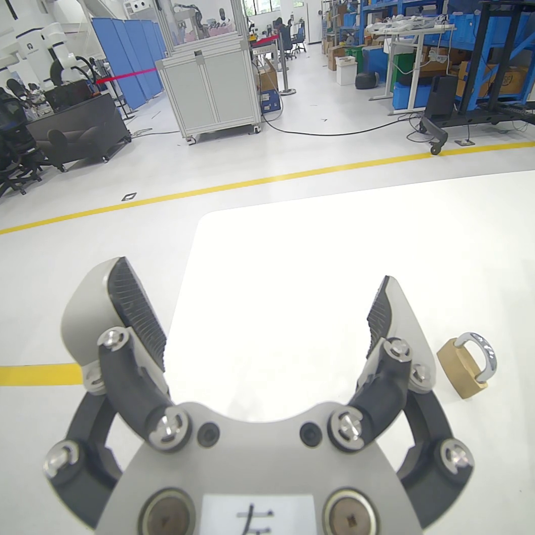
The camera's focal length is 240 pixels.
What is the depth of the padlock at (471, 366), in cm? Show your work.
True size ≈ 4.5 cm
Edges: (456, 337), (483, 389)
Apparent size = √((483 - 456)² + (389 - 337)²) = 59 px
Depth = focal length × true size / apparent size = 240 × 4.5 / 59 = 18.3 cm
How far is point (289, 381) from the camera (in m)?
0.246
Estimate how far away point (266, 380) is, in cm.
25.0
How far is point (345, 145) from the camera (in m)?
2.172
